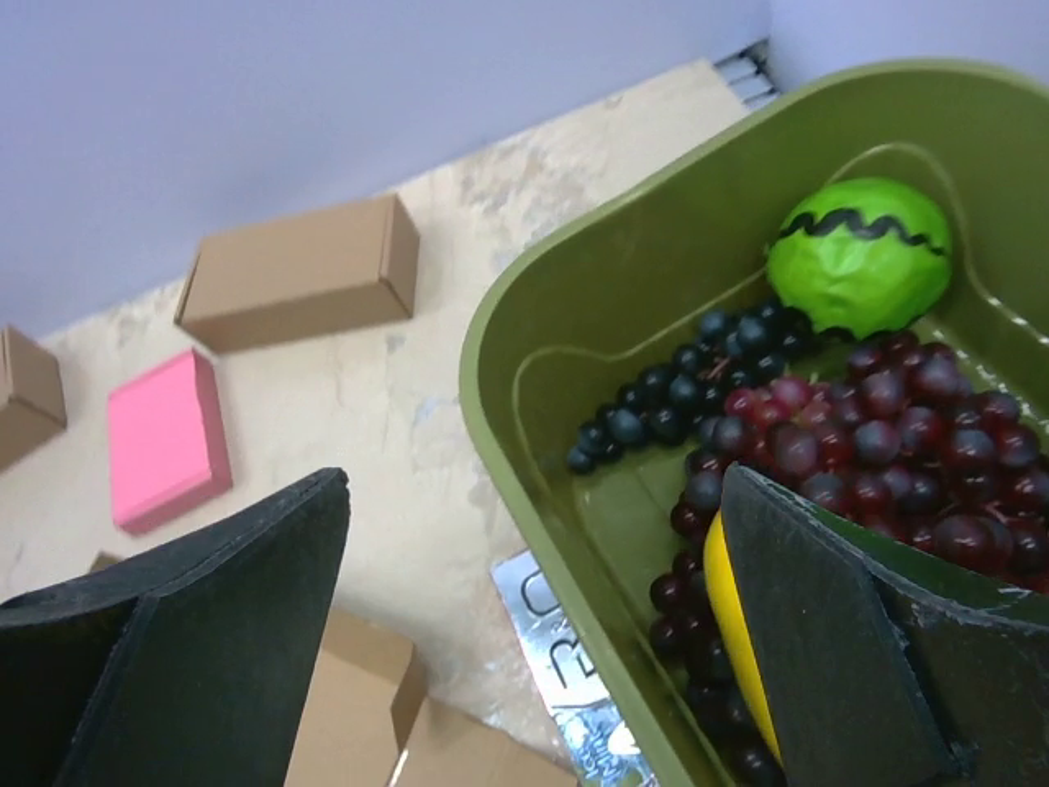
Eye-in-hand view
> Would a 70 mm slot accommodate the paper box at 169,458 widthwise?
No.
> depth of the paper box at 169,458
470 mm.
